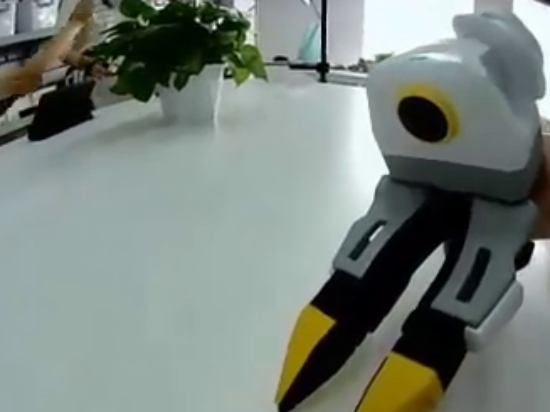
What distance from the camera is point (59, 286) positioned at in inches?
9.12

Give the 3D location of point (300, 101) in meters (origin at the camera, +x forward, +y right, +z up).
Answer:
(1.035, 0.073, 0.315)

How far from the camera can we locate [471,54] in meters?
0.120

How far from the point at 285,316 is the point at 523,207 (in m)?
0.146

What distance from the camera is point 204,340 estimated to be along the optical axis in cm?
18.6

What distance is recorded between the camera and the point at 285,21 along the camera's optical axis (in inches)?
175.84

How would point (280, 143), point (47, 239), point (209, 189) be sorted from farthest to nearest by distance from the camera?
point (280, 143) > point (209, 189) > point (47, 239)

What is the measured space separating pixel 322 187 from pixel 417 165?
9.36 inches

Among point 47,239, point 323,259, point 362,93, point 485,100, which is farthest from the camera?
point 362,93

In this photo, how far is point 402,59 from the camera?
0.138 meters

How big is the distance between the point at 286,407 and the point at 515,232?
0.423ft

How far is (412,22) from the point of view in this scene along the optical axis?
161.95 inches

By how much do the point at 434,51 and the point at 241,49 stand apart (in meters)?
0.633

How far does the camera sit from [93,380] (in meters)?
0.156

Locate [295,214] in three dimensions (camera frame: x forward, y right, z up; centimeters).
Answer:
(33.3, 1.9, -0.8)

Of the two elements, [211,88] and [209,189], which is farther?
[211,88]

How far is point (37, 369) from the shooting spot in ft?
0.521

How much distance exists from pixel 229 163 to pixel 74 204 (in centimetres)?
20.5

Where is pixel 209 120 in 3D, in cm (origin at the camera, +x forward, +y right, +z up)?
(75.6, -14.0, 19.1)

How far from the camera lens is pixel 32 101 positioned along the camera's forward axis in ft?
6.339

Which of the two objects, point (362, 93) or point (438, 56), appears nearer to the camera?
point (438, 56)

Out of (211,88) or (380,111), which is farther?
(211,88)

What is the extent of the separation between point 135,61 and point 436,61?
669mm
